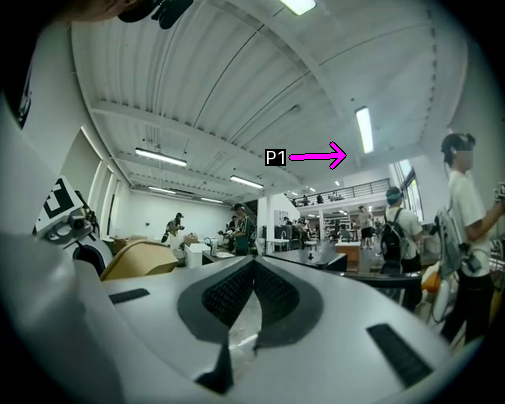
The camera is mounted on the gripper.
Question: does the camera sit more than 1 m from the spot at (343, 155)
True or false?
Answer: True

